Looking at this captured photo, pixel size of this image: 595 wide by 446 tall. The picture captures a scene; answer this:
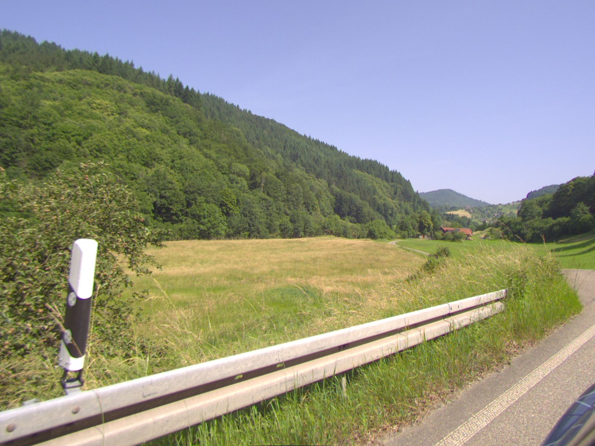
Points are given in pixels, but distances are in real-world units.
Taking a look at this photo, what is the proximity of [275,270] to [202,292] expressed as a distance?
18485 mm

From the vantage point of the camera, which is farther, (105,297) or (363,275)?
(363,275)

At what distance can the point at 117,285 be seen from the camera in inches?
1532

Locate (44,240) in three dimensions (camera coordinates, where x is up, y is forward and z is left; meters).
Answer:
(-0.21, 4.61, 3.21)

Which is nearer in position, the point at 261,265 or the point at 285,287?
the point at 285,287

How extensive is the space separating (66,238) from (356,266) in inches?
2655

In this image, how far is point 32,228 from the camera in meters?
5.59

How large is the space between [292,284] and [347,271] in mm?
19555

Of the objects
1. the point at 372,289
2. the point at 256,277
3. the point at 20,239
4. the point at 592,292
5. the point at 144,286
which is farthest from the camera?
the point at 256,277

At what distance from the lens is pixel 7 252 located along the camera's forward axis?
16.3 feet

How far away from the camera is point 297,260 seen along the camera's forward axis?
70362 millimetres

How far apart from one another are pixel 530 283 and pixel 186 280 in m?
42.4

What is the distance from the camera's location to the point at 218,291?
4085cm

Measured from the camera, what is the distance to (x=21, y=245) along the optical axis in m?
4.90

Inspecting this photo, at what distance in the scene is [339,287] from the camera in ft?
155

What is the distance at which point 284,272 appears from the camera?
56.0 metres

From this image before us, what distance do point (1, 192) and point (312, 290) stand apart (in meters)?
40.3

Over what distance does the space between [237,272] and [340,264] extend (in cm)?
2356

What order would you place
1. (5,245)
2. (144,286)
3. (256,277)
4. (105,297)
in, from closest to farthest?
(5,245)
(105,297)
(144,286)
(256,277)

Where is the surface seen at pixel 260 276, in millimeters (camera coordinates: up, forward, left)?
(-7077, 50423, 5061)

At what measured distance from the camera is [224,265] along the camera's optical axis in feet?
203

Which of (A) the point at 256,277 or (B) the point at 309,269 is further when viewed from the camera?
(B) the point at 309,269

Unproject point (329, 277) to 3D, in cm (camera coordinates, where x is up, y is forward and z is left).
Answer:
(-779, 5455, -475)
